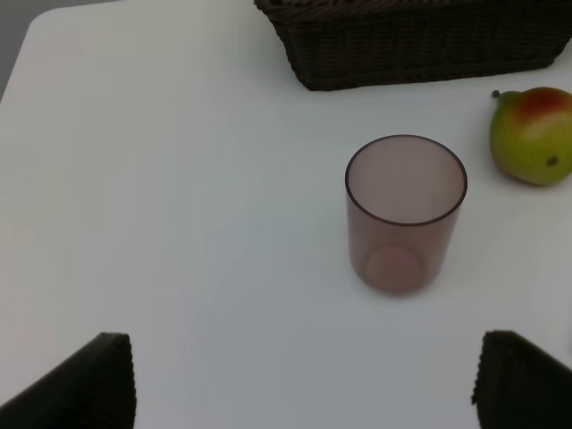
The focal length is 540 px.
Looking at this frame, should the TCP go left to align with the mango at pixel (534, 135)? No.
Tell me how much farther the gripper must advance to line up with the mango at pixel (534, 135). Approximately 24.5cm.
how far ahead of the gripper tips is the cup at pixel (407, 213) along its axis Approximately 21.1cm.
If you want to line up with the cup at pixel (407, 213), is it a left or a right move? Right.
